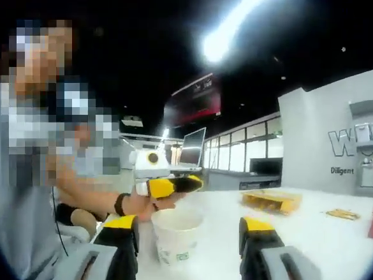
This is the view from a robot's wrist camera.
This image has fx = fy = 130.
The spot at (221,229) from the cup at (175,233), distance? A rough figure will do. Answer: Roughly 22 centimetres in a straight line.
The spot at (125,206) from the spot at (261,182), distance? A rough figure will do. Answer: Roughly 259 centimetres in a straight line.
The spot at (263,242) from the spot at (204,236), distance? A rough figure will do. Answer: Roughly 26 centimetres in a straight line.
